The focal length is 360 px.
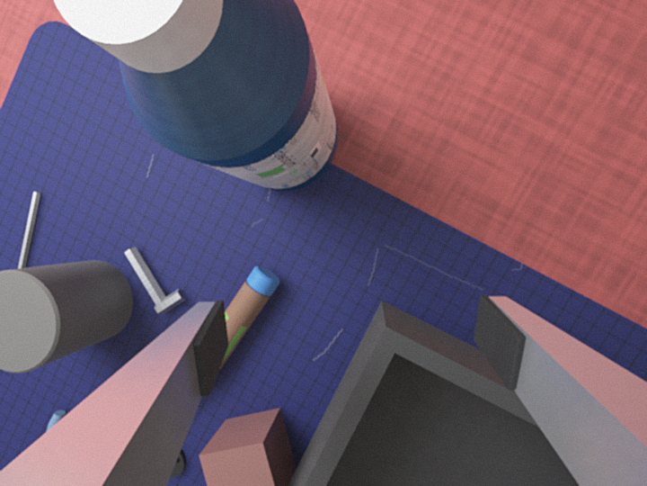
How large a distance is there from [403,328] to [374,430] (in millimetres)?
77

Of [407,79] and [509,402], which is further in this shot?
[407,79]

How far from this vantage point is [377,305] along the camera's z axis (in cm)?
19.6

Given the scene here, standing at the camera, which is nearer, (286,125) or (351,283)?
(286,125)

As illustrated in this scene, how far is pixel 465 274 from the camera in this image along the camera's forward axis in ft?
0.623

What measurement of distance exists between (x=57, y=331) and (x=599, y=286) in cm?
26.1

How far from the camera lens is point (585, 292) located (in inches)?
7.20

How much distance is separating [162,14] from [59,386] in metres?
0.245

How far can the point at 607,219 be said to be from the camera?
0.591ft

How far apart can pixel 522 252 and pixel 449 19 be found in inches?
4.95

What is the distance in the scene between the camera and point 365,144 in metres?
0.194

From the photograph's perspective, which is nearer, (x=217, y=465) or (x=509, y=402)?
(x=509, y=402)

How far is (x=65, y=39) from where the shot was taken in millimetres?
214

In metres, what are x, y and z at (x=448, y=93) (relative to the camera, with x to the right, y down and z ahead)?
(0.065, -0.078, 0.187)

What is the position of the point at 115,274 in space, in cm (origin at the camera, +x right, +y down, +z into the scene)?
(-12.0, 1.8, 20.8)

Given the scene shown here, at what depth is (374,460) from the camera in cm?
19.7

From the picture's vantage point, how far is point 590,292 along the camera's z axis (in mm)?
182
